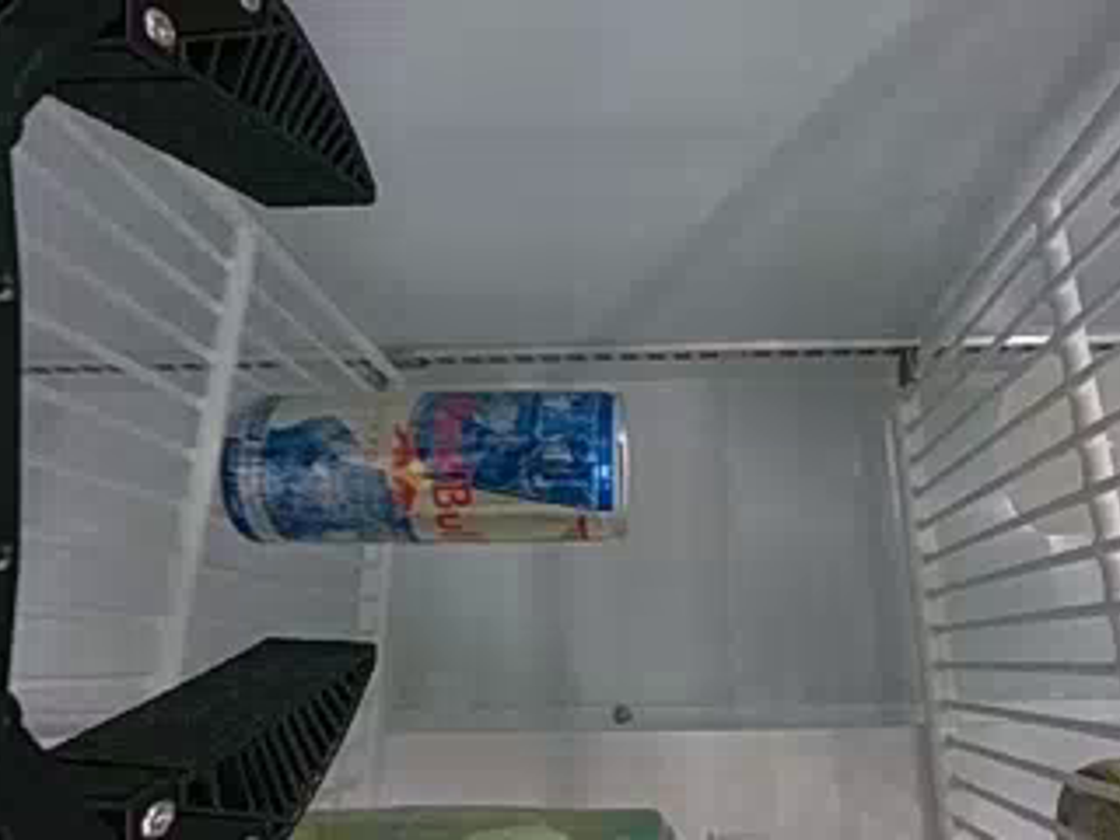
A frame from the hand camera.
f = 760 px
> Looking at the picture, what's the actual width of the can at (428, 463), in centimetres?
4.9
